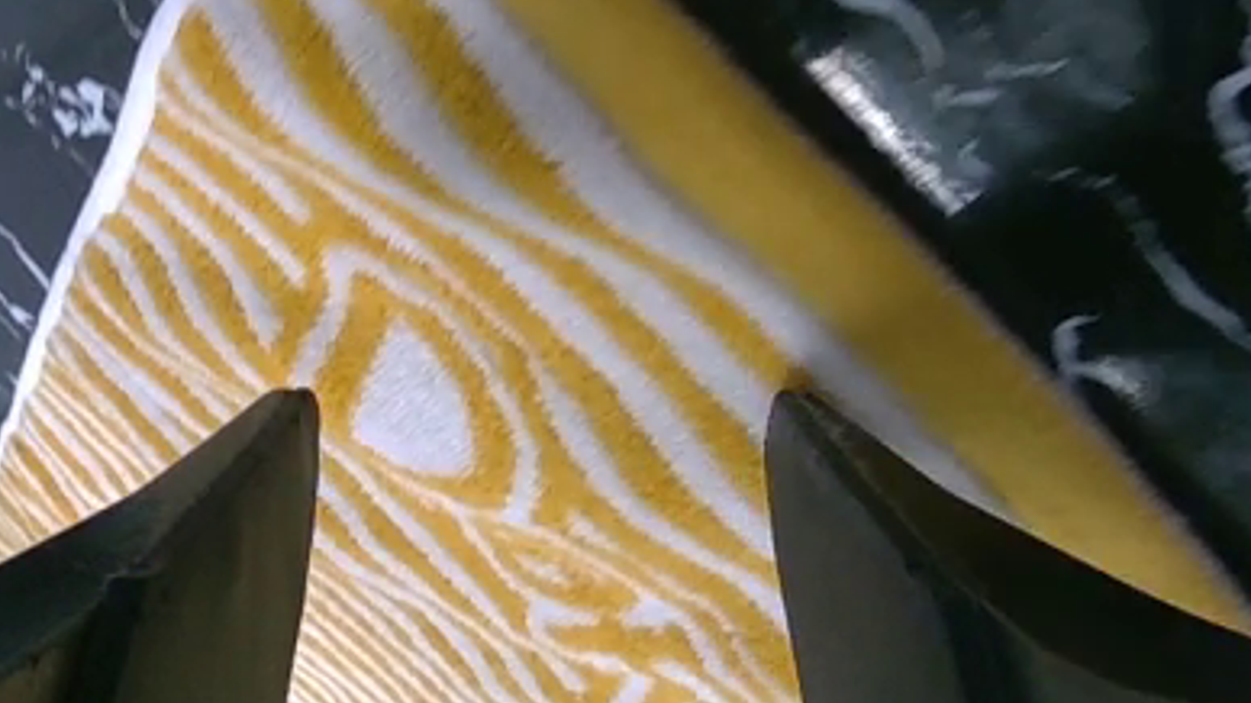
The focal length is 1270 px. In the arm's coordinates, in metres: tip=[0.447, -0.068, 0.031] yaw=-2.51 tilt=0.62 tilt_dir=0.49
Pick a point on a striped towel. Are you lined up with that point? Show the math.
Striped towel: at (436, 175)
Spot straight below the gripper: (621, 324)
Gap right in the picture ~ -0.026 m
Gap up in the picture ~ 0.015 m
Picture right, in the arm's axes = (cos(yaw), sin(yaw)) = (cos(-2.51), sin(-2.51)) = (-0.807, -0.590)
Picture up, in the arm's axes = (-sin(yaw), cos(yaw)) = (0.590, -0.807)
Move = gap right * picture right + gap up * picture up = -0.026 * (-0.807, -0.590) + 0.015 * (0.590, -0.807) = (0.030, 0.003) m
Target = tip + move = (0.447, -0.068) + (0.030, 0.003) = (0.477, -0.065) m
Length of the move = sqrt(0.030**2 + 0.003**2) = 0.030 m
Lined up (within 0.02 m)? 0.030 >= 0.02, so no
